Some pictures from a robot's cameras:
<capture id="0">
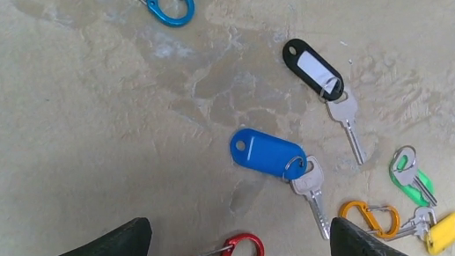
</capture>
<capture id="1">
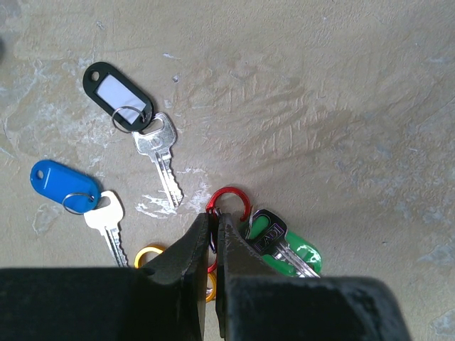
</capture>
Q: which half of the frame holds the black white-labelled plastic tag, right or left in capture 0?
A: right
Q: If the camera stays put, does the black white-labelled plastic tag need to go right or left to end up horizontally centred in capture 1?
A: right
